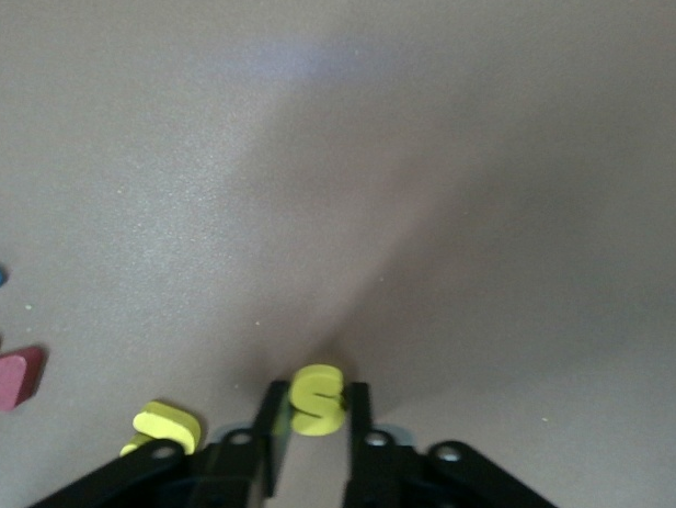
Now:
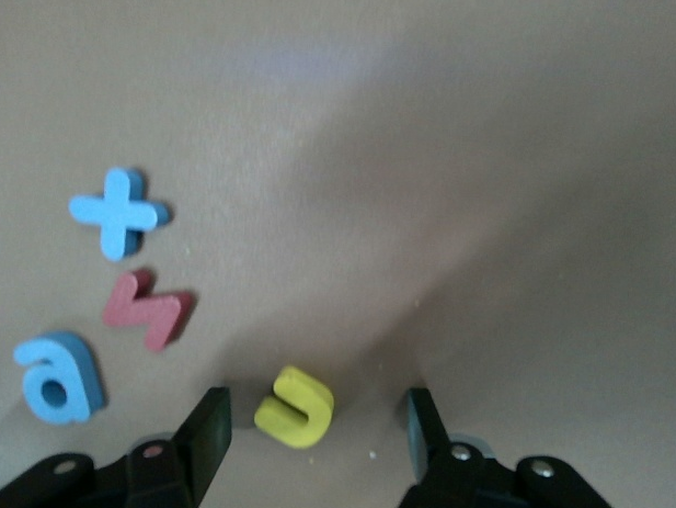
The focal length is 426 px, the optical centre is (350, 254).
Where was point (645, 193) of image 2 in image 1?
[440, 196]
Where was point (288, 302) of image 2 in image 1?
[138, 341]
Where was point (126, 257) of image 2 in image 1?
out of view
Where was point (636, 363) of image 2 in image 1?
[463, 347]
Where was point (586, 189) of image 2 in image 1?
[389, 199]
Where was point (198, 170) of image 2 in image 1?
[25, 229]
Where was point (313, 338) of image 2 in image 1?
[168, 371]
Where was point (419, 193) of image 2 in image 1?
[240, 223]
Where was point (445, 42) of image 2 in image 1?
[237, 83]
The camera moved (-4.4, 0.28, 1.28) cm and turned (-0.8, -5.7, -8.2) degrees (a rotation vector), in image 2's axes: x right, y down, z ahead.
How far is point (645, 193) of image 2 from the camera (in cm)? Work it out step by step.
Match in image 1: (440, 196)
Lens distortion: small
With the camera's turn undone = (440, 196) rotated by (0.8, 5.7, 8.2) degrees = (494, 205)
Disparity in x = 494 − 645 = -151 px
Pixels from centre = 494 − 350 = 144 px
Depth = (focal length × move right − pixels from centre × move ahead) ÷ disparity = (426 × (-4.4) − 144 × 1.28) ÷ (-151) = (-1874.4 − 184.32) ÷ (-151) = -2058.72 ÷ (-151) = 13.6 cm
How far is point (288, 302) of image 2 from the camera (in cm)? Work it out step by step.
Match in image 1: (138, 341)
Lens distortion: small
With the camera's turn undone = (138, 341) rotated by (0.8, 5.7, 8.2) degrees = (180, 304)
Disparity in x = 180 − 288 = -108 px
Pixels from centre = 180 − 350 = -170 px
Depth = (focal length × move right − pixels from centre × move ahead) ÷ disparity = (426 × (-4.4) − (-170) × 1.28) ÷ (-108) = (-1874.4 − (-217.6)) ÷ (-108) = -1656.8 ÷ (-108) = 15.3 cm
